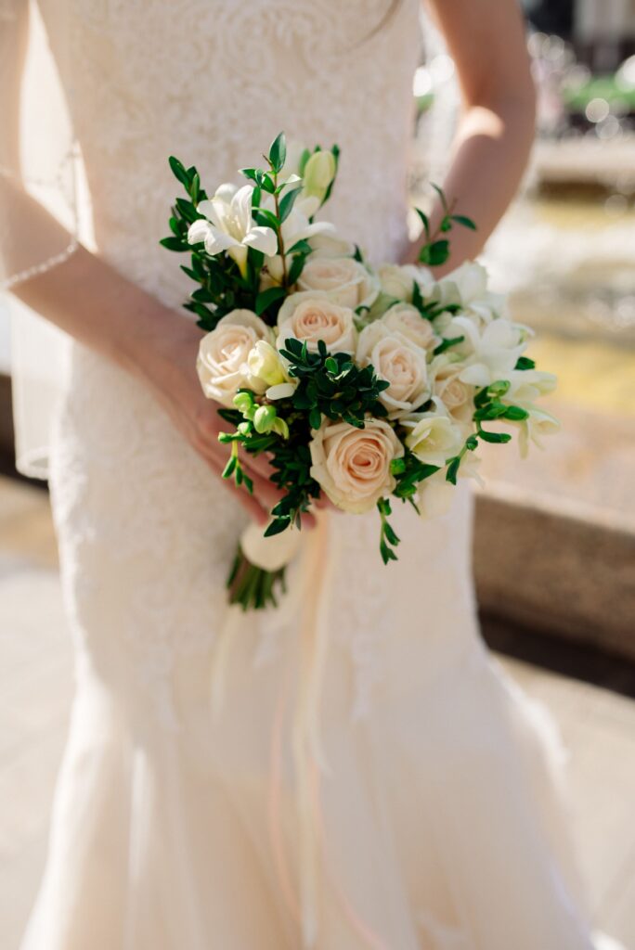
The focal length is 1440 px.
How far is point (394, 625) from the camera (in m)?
1.381
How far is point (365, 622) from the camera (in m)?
1.357
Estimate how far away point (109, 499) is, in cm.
129.7
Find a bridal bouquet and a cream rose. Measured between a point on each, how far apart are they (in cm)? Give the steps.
Bridal bouquet: at (341, 358), depth ≈ 100.3 cm
Cream rose: at (355, 463), depth ≈ 99.1 cm
Gap across the image ≈ 7.4 cm
Depth gap = 100.3 - 99.1 = 1.2 cm
Total distance = √(gap across the image² + depth gap²) = √(7.4² + 1.2²) = 7.5 cm
